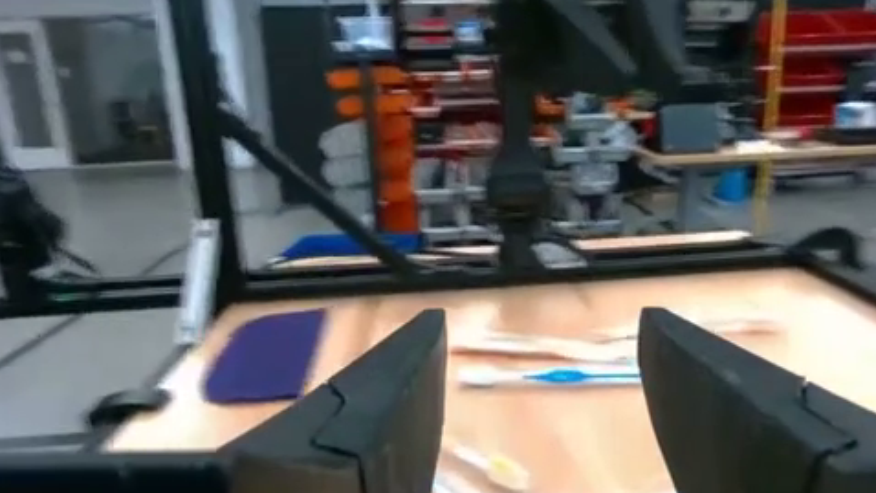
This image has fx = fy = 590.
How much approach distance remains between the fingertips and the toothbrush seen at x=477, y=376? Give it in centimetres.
It's 34.9 centimetres.

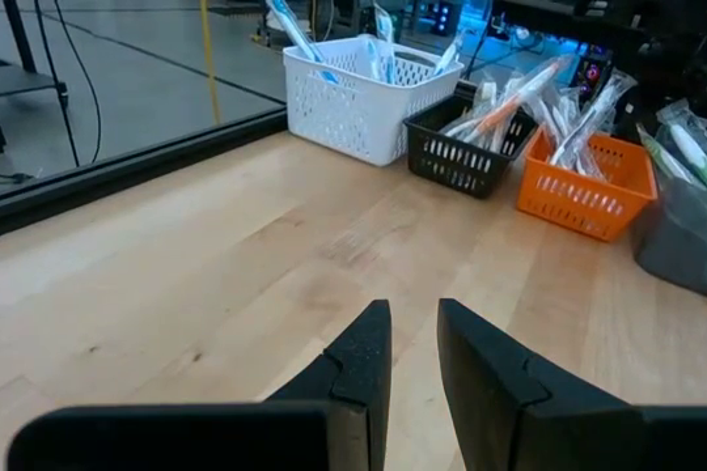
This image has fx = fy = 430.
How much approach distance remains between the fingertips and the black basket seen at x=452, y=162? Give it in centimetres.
It's 30.7 centimetres.

